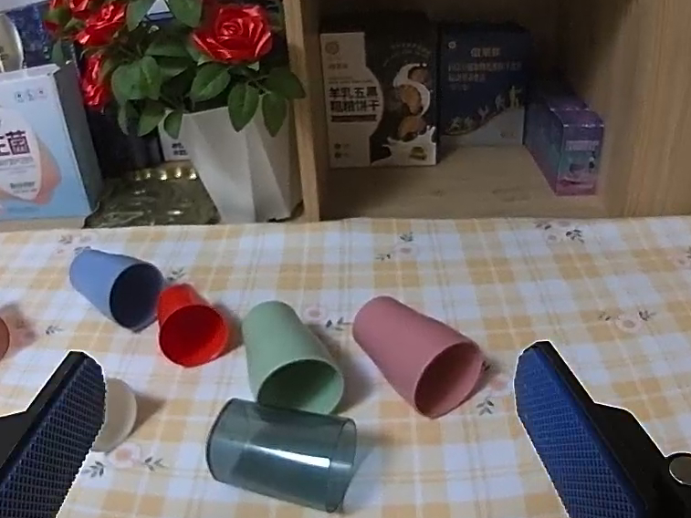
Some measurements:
Horizontal move in the image needed to bring the red cup at (194,331) to the pink cup at (448,380): right.
The pink cup at (448,380) lies, in relation to the blue cup at (123,286), on the right side of it in the image.
The blue cup at (123,286) is the target; the vertical direction the pink cup at (448,380) needs to travel in the image is up.
